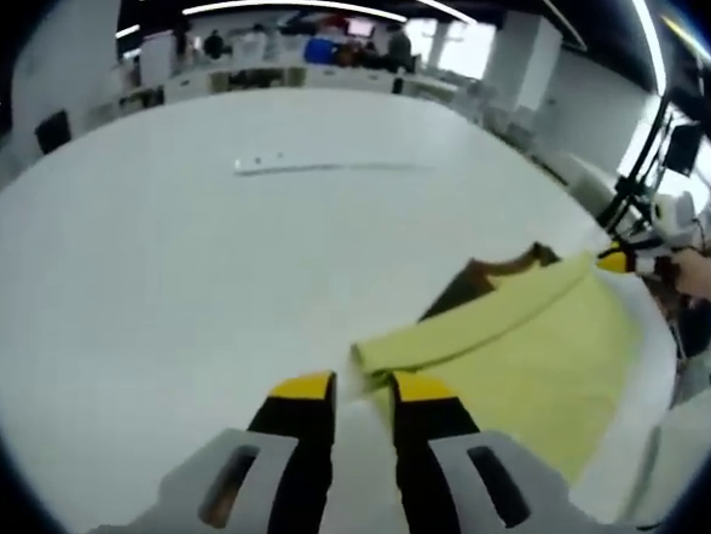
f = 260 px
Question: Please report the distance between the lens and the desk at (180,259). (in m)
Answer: roughly 0.175 meters

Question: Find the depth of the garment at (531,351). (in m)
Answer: roughly 0.160 meters

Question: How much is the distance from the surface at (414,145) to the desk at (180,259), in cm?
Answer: roughly 40.2 centimeters

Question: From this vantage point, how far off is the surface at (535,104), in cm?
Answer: roughly 271.0 centimeters

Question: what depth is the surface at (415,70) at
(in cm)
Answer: roughly 254.1 centimeters

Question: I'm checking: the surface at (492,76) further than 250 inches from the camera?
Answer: no

